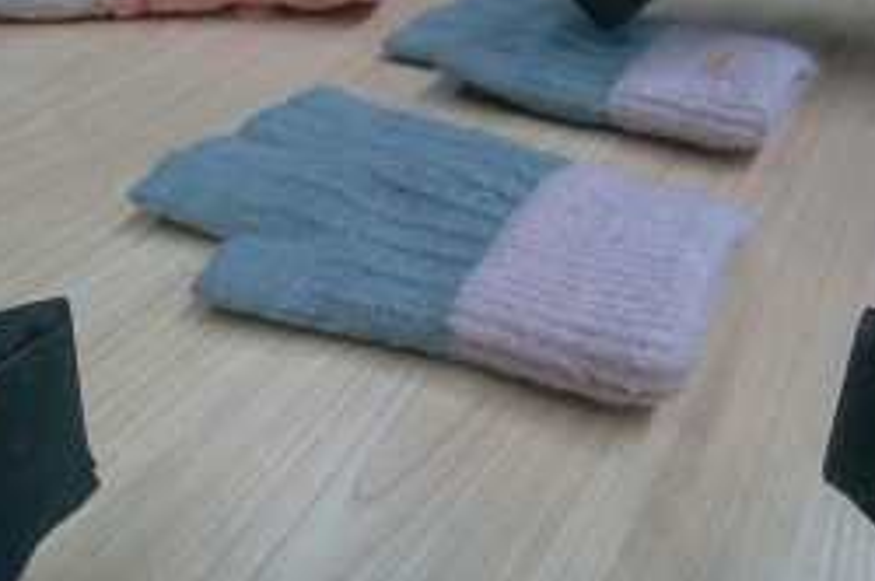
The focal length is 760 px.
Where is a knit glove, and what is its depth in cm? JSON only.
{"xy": [425, 239], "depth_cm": 19.7}
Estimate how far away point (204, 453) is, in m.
0.159
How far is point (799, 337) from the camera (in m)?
0.186
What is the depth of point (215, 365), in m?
0.179
